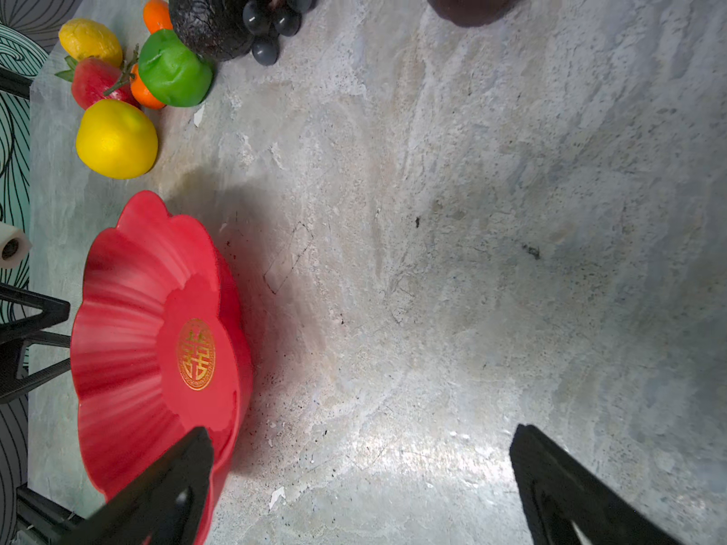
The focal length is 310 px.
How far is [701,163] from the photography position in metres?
0.117

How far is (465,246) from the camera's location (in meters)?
0.160

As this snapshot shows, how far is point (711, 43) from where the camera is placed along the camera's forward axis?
4.56 inches

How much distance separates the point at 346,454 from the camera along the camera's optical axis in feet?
0.633

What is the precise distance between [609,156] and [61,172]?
0.705 m

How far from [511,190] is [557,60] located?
0.058 metres

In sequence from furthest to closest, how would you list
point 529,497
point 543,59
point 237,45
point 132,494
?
point 237,45 → point 543,59 → point 529,497 → point 132,494

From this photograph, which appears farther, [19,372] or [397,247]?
[19,372]

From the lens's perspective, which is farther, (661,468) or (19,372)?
(19,372)

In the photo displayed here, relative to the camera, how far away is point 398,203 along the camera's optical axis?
0.181m

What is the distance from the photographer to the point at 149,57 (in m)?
0.253

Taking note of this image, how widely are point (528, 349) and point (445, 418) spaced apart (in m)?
0.055

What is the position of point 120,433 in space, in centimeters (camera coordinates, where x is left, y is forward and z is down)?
(20.2, 25.4, 12.5)

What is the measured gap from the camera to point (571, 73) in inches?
5.45

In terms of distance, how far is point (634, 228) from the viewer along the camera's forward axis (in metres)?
0.126

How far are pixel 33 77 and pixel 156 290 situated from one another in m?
0.738

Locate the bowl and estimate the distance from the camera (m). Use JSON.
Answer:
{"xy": [156, 339], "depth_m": 0.275}

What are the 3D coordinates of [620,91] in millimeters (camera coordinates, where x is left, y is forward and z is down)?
(-109, 130, -72)
